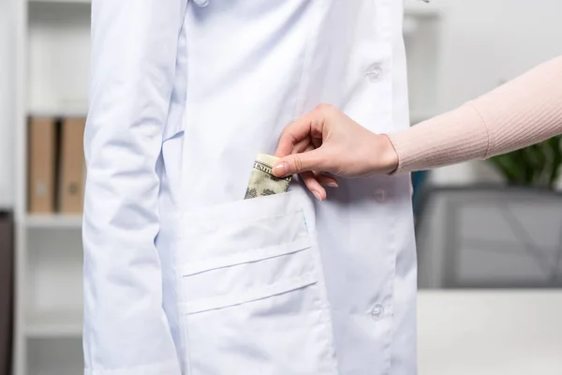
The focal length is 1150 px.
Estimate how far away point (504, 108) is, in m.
1.227
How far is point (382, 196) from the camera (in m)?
1.251
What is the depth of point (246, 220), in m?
1.151
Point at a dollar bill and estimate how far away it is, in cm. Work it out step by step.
Location: (265, 178)
Edges: (263, 195), (266, 154)
Apparent size = √((266 - 263)² + (195 - 154)²) = 41 px
Real size ≈ 4.2 cm
Depth = focal length × real size / apparent size = 1150 × 4.2 / 41 = 117.8 cm
